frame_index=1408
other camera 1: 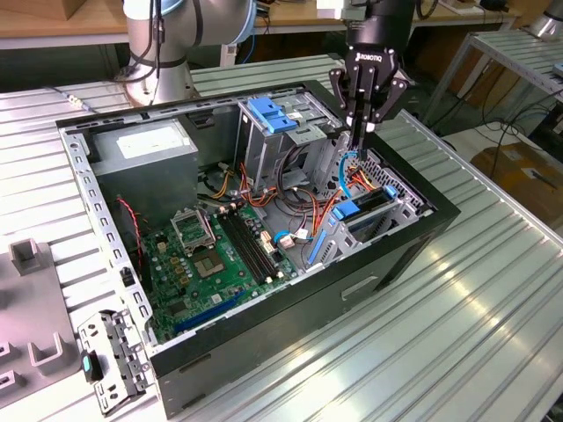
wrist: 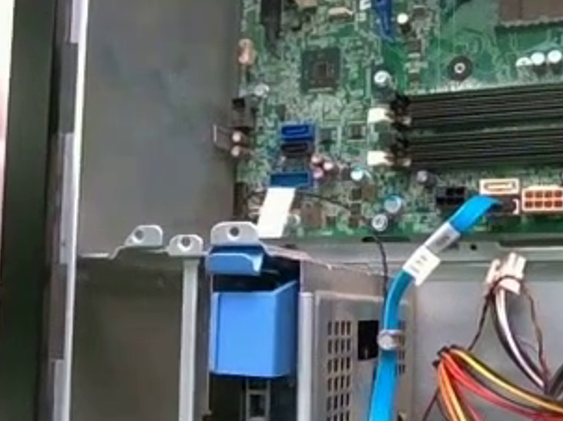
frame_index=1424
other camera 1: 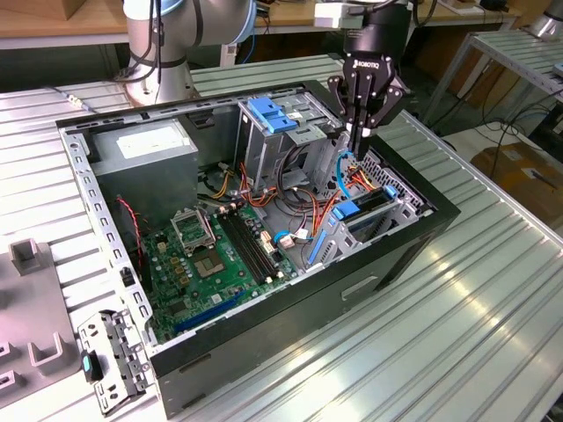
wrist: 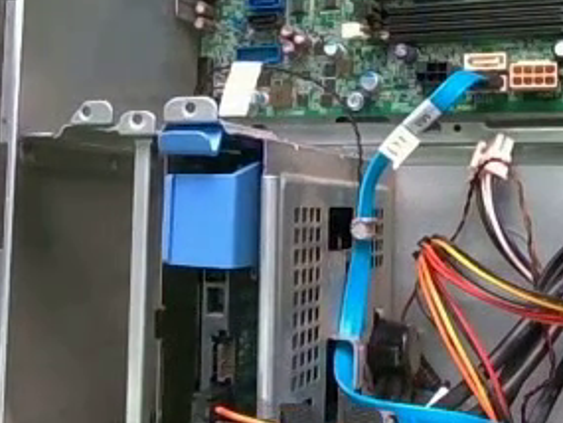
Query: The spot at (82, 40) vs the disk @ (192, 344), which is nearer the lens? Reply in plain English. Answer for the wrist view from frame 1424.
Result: Depth-wise, of the spot at (82, 40) and the disk @ (192, 344), the nearer is the disk @ (192, 344).
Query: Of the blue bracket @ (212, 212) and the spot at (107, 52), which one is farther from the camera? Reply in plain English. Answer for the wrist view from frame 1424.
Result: As for the spot at (107, 52) and the blue bracket @ (212, 212), the farther away is the spot at (107, 52).
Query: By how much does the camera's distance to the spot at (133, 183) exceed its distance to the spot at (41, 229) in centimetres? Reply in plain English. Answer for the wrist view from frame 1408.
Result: Depth-wise, the spot at (133, 183) exceeds the spot at (41, 229) by 7.8 cm.
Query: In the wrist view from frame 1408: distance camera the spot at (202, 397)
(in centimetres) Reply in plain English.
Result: From the lens, the spot at (202, 397) is about 23.8 cm away.
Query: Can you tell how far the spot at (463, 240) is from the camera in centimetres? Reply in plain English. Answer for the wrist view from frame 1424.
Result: The picture puts the spot at (463, 240) at a depth of 34.0 cm.
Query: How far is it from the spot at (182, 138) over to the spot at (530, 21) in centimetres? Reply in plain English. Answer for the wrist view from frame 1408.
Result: Measured point to point, the spot at (182, 138) and the spot at (530, 21) are 17.2 cm apart.
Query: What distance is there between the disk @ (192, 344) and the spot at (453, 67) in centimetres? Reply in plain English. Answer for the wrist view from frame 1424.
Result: From the disk @ (192, 344) to the spot at (453, 67) it is 17.2 cm.
